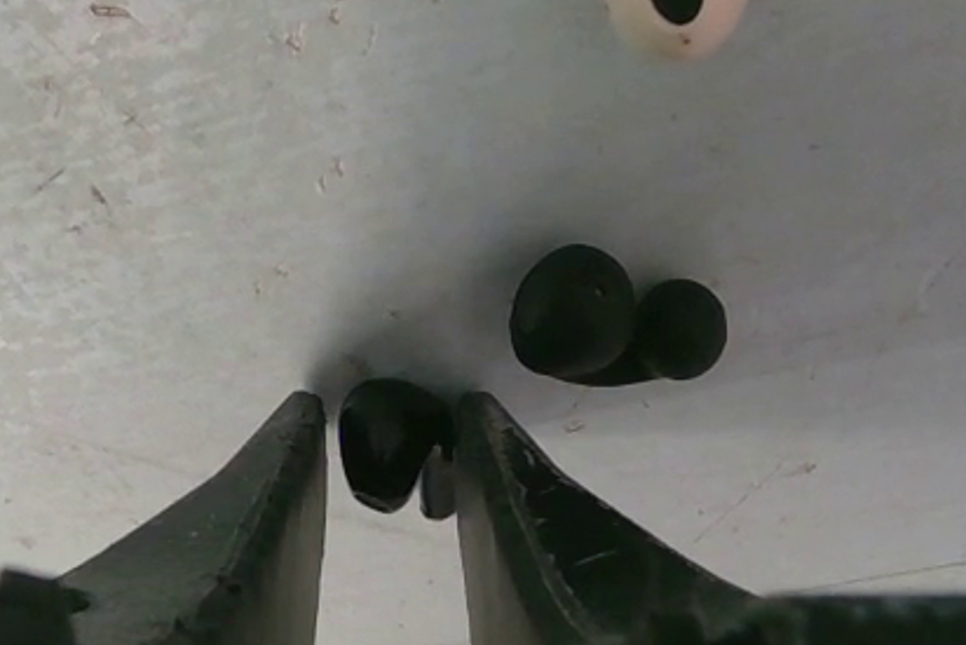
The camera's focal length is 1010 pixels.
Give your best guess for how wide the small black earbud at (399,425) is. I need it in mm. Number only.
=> 17
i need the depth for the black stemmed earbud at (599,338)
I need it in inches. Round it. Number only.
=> 5
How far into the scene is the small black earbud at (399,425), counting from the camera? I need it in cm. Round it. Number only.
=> 14
